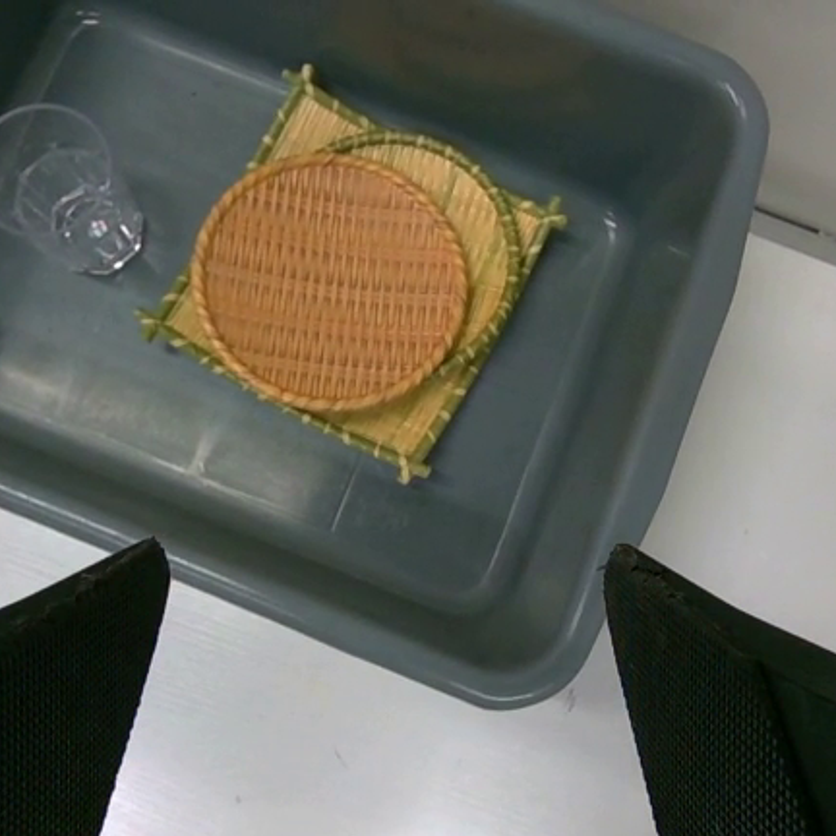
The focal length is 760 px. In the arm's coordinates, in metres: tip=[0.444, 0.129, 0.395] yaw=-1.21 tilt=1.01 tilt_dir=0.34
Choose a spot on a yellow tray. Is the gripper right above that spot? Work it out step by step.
Yellow tray: at (478, 231)
Spot straight below the gripper: (389, 560)
Offset right in the image ≈ 0.059 m
Offset up in the image ≈ 0.224 m
Image right, in the arm's axes = (cos(yaw), sin(yaw)) = (cos(-1.21), sin(-1.21)) = (0.353, -0.936)
Image up, in the arm's axes = (-sin(yaw), cos(yaw)) = (0.936, 0.353)
Move = offset right · image right + offset up · image up = 0.059 · (0.353, -0.936) + 0.224 · (0.936, 0.353) = (0.230, 0.024) m
Goal = tip + move = (0.444, 0.129) + (0.230, 0.024) = (0.674, 0.153) m
Length of the move = √(0.230² + 0.024²) = 0.231 m
Lined up (within 0.02 m)? 0.231 ≥ 0.02, so no
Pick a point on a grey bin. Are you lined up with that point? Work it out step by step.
Grey bin: at (687, 289)
Spot straight below the gripper: (389, 560)
Offset right in the image ≈ 0.157 m
Offset up in the image ≈ 0.143 m
Image right, in the arm's axes = (cos(yaw), sin(yaw)) = (cos(-1.21), sin(-1.21)) = (0.353, -0.936)
Image up, in the arm's axes = (-sin(yaw), cos(yaw)) = (0.936, 0.353)
Move = offset right · image right + offset up · image up = 0.157 · (0.353, -0.936) + 0.143 · (0.936, 0.353) = (0.189, -0.096) m
Goal = tip + move = (0.444, 0.129) + (0.189, -0.096) = (0.633, 0.033) m
Length of the move = √(0.189² + (-0.096)²) = 0.212 m
Lined up (within 0.02 m)? 0.212 ≥ 0.02, so no
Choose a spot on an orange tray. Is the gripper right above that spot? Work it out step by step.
Orange tray: at (329, 281)
Spot straight below the gripper: (389, 560)
Offset right in the image ≈ -0.042 m
Offset up in the image ≈ 0.184 m
Image right, in the arm's axes = (cos(yaw), sin(yaw)) = (cos(-1.21), sin(-1.21)) = (0.353, -0.936)
Image up, in the arm's axes = (-sin(yaw), cos(yaw)) = (0.936, 0.353)
Move = offset right · image right + offset up · image up = -0.042 · (0.353, -0.936) + 0.184 · (0.936, 0.353) = (0.157, 0.104) m
Goal = tip + move = (0.444, 0.129) + (0.157, 0.104) = (0.601, 0.233) m
Length of the move = √(0.157² + 0.104²) = 0.188 m
Lined up (within 0.02 m)? 0.188 ≥ 0.02, so no
